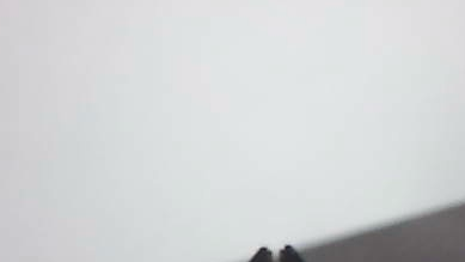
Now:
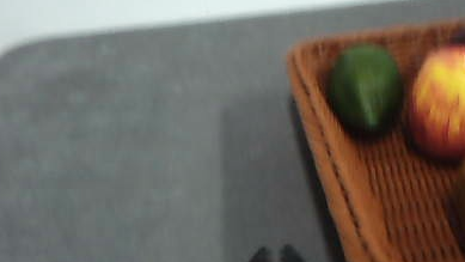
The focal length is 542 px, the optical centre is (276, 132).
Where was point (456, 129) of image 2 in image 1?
out of view
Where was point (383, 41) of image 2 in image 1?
out of view
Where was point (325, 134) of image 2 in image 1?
out of view
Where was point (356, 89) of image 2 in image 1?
out of view
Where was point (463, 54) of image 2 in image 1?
out of view
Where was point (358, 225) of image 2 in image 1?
out of view
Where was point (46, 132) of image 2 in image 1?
out of view
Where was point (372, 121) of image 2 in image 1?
out of view
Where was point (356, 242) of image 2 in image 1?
out of view
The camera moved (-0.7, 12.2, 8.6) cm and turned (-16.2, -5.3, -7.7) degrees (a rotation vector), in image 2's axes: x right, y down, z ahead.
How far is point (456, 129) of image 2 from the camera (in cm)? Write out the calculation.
Match in image 1: out of view, so can't triangulate
Depth ~ 32.9 cm
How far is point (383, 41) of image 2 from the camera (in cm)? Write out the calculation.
Match in image 1: out of view, so can't triangulate
Depth ~ 44.1 cm
